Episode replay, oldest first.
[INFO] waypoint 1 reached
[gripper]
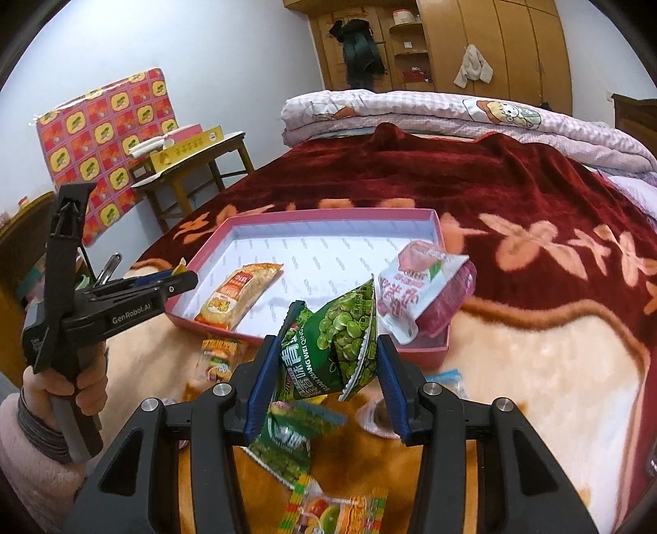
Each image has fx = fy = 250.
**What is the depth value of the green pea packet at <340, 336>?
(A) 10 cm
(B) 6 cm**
A

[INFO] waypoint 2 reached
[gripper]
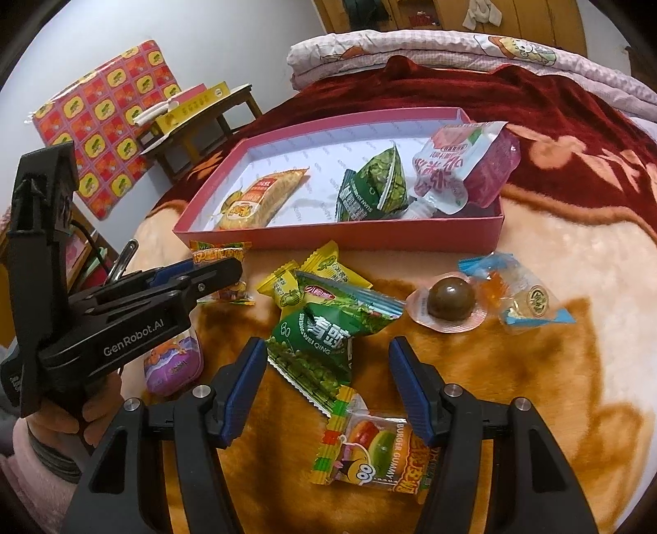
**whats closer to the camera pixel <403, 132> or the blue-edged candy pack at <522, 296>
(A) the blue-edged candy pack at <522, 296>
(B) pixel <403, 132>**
A

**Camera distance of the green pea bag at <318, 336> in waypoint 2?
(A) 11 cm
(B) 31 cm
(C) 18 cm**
A

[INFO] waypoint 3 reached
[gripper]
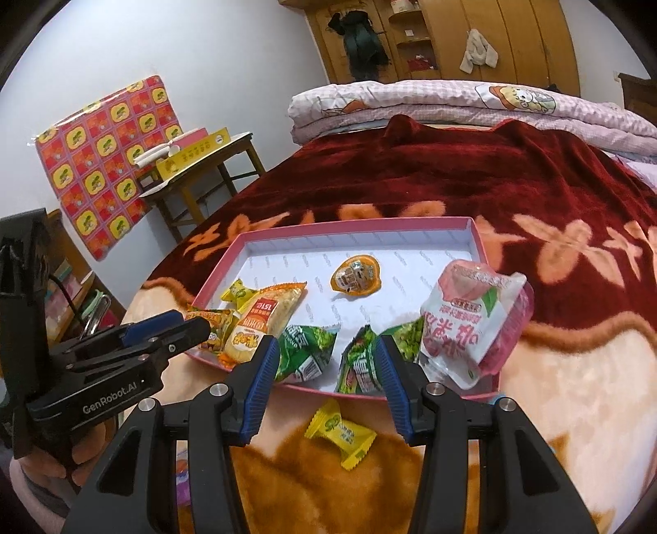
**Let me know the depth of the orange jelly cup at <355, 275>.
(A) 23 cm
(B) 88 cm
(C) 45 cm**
A

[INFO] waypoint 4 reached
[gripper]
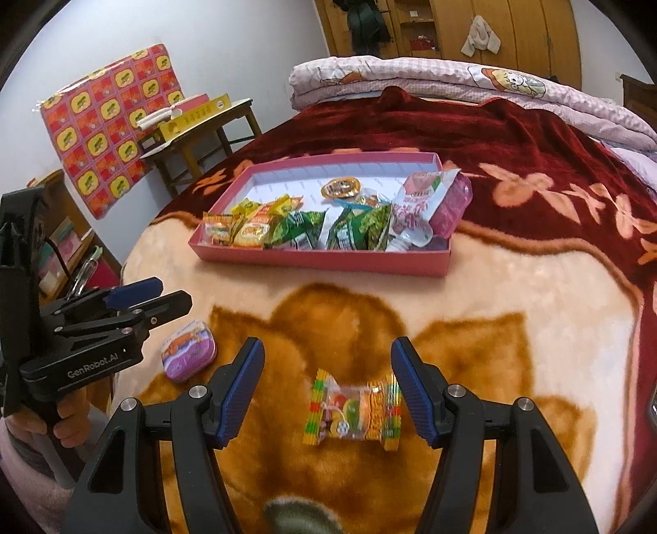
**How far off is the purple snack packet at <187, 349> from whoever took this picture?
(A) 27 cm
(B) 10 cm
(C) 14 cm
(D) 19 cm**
D

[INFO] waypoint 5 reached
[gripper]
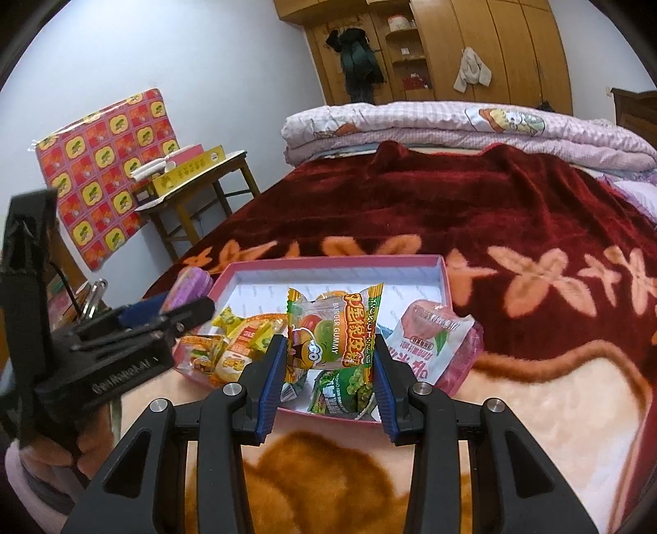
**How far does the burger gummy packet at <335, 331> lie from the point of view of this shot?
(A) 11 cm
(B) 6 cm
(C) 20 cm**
A

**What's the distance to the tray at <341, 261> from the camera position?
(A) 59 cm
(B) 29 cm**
B

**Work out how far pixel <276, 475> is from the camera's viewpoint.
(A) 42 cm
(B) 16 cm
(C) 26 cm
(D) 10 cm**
B

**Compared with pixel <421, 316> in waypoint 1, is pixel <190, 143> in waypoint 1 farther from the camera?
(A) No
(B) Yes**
B

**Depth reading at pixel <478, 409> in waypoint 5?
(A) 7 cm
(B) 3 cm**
A

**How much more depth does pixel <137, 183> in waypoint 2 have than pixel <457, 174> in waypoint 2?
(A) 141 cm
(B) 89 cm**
B

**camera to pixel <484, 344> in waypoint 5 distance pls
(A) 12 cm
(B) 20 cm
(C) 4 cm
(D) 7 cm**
B

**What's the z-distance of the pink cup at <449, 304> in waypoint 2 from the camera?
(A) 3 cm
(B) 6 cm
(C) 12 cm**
C

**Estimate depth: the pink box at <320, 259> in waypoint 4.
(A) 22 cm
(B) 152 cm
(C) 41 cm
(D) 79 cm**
A

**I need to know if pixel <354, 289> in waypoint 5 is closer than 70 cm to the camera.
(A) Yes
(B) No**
A

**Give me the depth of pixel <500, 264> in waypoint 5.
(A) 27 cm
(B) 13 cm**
A

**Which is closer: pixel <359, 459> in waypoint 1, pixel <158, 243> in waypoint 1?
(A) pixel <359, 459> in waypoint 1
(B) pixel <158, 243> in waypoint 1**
A

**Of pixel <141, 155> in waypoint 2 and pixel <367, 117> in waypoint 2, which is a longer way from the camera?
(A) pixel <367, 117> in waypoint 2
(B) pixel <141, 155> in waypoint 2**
B

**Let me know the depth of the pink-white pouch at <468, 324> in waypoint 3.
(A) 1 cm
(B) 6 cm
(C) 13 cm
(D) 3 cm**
C

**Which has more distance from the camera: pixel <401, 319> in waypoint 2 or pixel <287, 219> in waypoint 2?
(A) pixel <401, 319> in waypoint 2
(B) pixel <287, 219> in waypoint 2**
B

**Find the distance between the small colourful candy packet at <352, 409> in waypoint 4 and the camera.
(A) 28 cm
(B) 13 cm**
B

